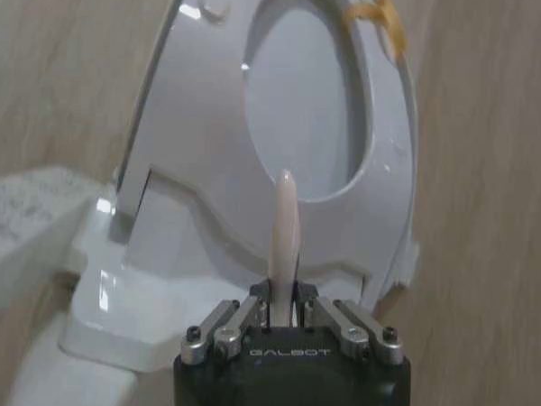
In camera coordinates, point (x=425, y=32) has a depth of 94.8 cm.
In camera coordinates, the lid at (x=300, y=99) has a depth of 44.4 cm.
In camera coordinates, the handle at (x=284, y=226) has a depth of 19.5 cm.
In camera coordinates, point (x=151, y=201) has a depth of 32.8 cm.
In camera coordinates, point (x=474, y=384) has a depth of 59.1 cm.
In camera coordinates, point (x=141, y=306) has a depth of 30.5 cm.
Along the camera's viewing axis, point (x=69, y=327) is 26.0 cm out.
